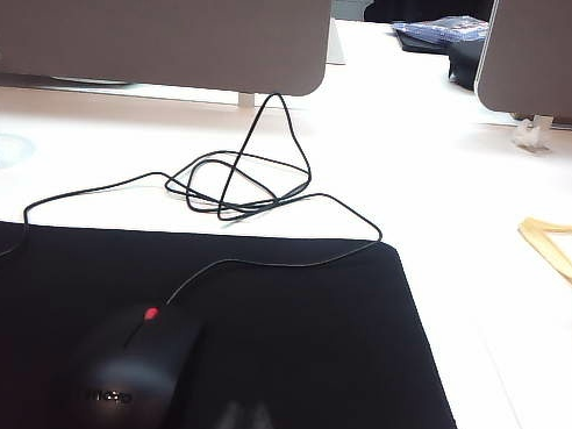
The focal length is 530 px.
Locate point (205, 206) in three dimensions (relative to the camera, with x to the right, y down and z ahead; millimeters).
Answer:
(-71, -7, 469)

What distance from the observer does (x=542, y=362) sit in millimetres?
326

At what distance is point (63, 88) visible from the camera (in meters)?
0.72

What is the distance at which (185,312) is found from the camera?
316mm

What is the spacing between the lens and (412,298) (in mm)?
369

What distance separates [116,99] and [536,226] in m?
0.53

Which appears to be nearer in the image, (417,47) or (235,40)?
(235,40)

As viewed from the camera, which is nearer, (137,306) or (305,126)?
(137,306)

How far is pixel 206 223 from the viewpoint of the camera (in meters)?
0.44

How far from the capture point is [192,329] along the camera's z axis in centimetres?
30.2

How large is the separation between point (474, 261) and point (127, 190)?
30.9 cm

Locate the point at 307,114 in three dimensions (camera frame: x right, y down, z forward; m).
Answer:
(0.029, -0.133, 0.705)

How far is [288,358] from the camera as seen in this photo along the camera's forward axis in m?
0.31

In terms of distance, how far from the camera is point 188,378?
29.0cm

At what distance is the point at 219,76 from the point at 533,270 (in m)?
0.46

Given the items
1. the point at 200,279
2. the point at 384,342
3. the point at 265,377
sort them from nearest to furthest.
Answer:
the point at 265,377
the point at 384,342
the point at 200,279

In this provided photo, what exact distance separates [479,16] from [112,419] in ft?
10.28

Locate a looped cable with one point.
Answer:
(235, 188)
